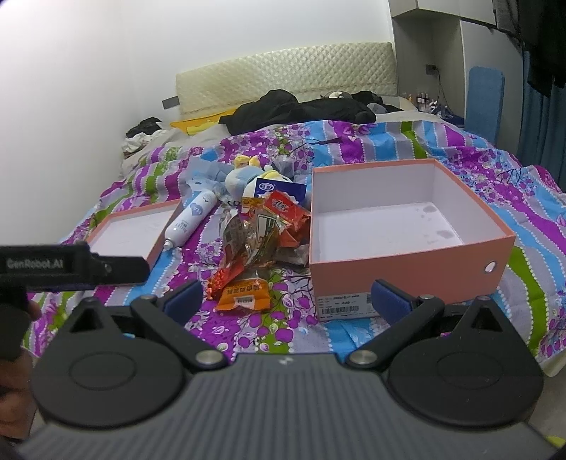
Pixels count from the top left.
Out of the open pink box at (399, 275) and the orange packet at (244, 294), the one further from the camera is the orange packet.
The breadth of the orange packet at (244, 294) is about 49 millimetres.
